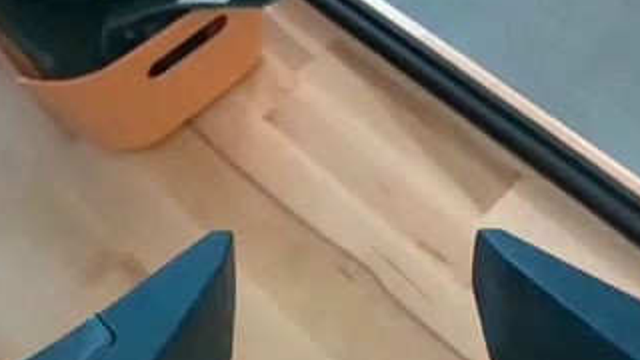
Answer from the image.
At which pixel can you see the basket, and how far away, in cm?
<141, 81>, 39.7cm
